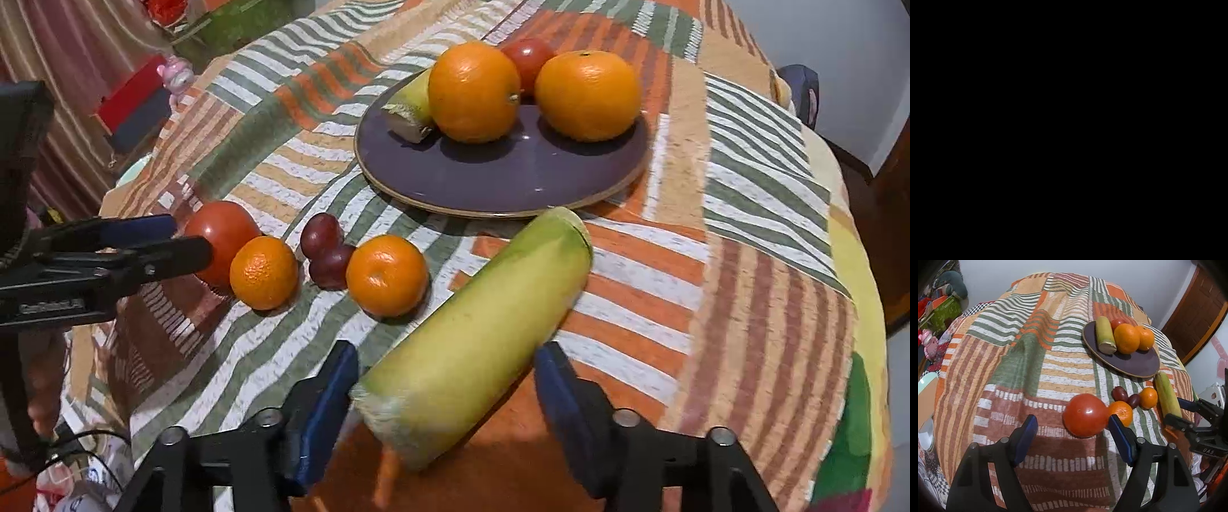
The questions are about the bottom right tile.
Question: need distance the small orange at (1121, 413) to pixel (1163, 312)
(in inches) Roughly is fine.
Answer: It's about 92 in.

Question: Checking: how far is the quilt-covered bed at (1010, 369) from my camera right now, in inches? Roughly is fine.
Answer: Roughly 6 in from the viewpoint.

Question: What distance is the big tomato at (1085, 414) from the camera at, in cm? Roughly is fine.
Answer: Roughly 11 cm from the viewpoint.

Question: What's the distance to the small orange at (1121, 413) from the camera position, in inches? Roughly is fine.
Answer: The camera is 5 in from the small orange at (1121, 413).

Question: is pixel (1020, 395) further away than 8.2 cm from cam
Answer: yes

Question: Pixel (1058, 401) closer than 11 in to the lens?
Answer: yes

